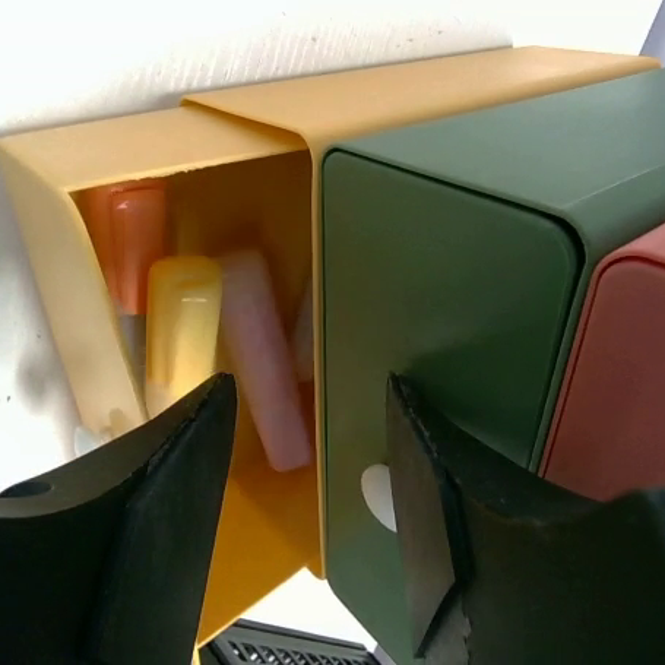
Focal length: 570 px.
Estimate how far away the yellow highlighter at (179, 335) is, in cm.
17.1
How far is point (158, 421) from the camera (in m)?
0.108
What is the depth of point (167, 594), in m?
0.090
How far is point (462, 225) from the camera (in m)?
0.113
